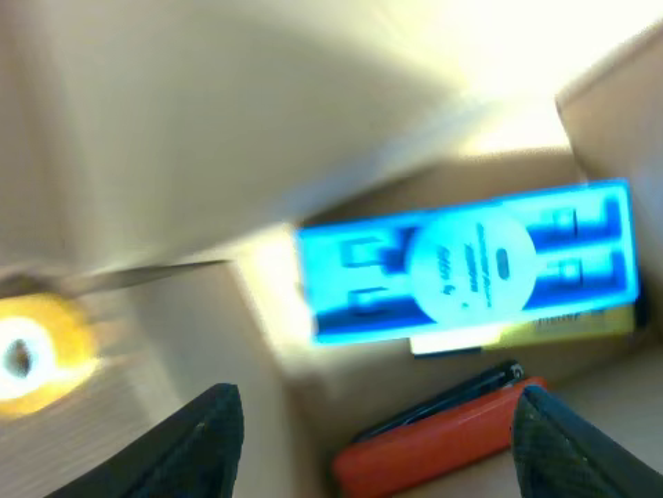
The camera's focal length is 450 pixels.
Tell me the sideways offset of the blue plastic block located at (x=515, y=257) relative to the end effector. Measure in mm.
60 right
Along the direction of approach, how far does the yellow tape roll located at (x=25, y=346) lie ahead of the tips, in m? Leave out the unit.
0.098
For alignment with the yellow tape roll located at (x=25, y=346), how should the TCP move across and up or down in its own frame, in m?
0.165 left, then 0.062 down
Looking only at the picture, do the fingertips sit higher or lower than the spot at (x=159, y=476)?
higher
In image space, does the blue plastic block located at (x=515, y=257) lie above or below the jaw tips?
above
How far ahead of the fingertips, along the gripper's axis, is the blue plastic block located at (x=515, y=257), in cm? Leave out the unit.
9.5
